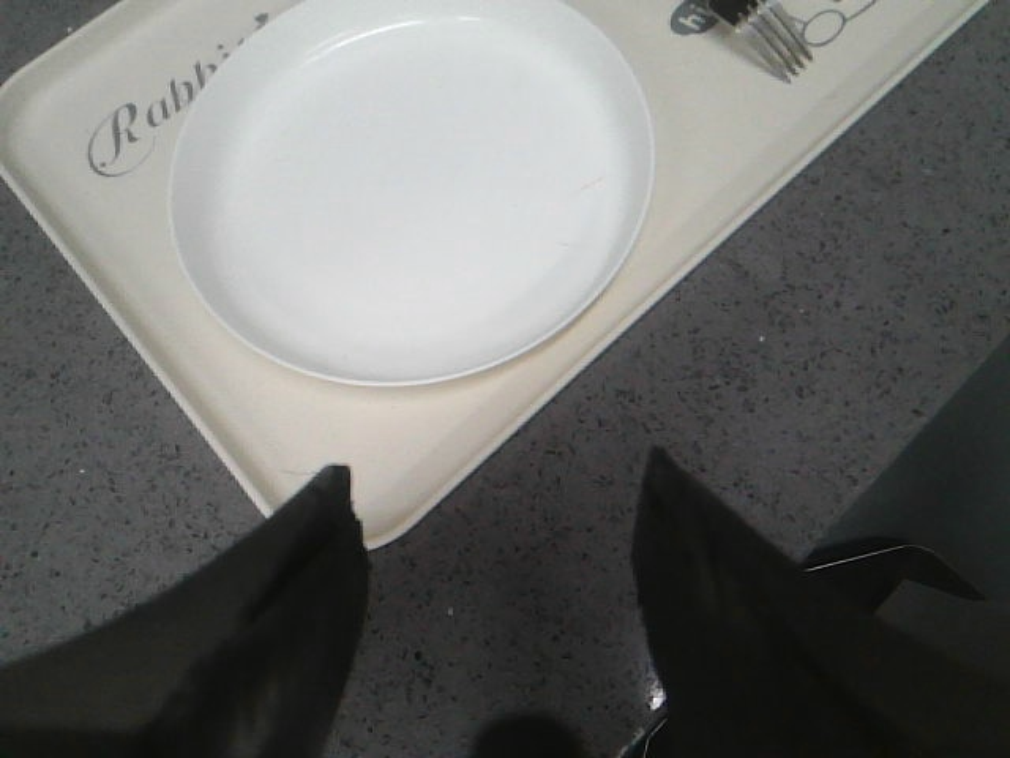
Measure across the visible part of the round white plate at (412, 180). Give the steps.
True size ≈ 18.3 cm
Edge pixels: (171, 191), (649, 191)
Apparent size = 649 - 171 = 478 px
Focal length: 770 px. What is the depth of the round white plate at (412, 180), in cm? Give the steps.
Depth = focal length × true size / apparent size = 770 × 18.3 / 478 = 29.5 cm
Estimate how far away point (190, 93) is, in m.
0.343
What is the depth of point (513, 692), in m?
0.242
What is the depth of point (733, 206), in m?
0.298
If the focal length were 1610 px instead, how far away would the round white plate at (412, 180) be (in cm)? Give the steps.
Depth = focal length × true size / apparent size = 1610 × 18.3 / 478 = 61.6 cm
